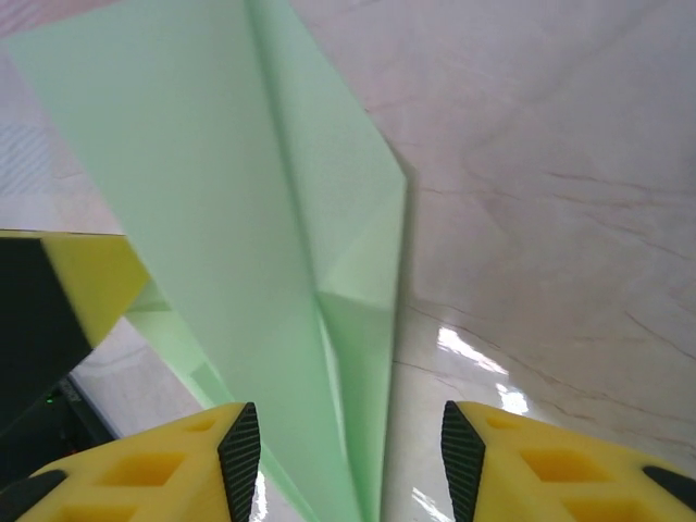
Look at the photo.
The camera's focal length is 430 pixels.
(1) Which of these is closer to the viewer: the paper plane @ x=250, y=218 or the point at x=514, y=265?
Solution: the point at x=514, y=265
